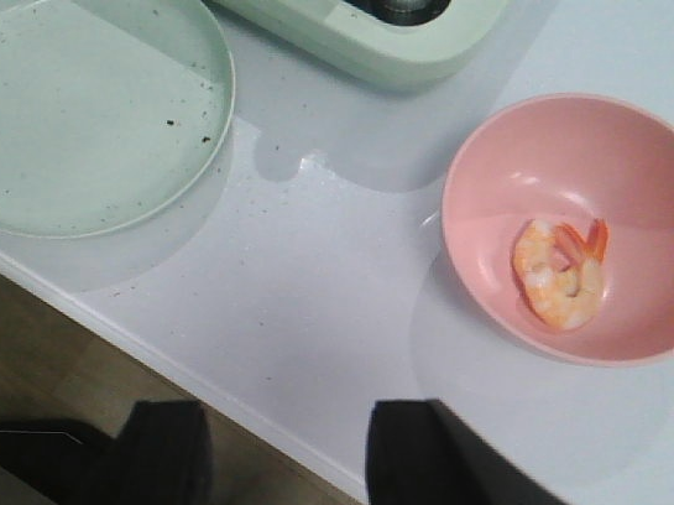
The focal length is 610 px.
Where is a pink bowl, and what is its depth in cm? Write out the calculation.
Pixel: (579, 160)
Edge pixels: (558, 95), (558, 355)
Size in the image = 355 - 95 = 260 px
Actual size ~ 12.7 cm
Depth = focal length * actual size / size in the image = 610 * 12.7 / 260 = 29.8 cm
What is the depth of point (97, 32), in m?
0.381
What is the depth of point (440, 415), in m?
0.103
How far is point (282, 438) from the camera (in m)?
0.311
